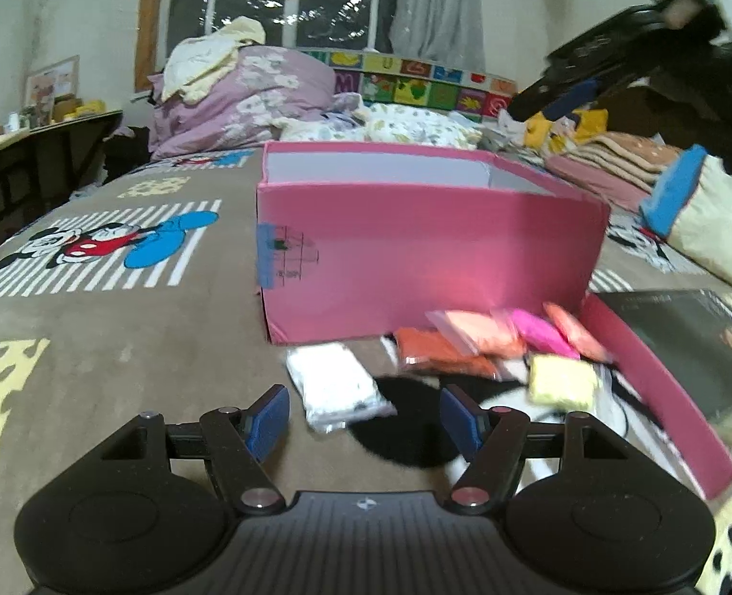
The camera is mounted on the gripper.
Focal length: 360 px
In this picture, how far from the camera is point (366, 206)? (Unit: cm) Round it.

20 cm

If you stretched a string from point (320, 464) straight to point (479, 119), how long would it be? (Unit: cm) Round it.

201 cm

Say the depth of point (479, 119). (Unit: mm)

1741 mm

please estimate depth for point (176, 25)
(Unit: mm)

1199 mm

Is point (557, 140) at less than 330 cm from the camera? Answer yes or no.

yes

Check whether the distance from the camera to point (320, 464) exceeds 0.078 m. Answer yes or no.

yes

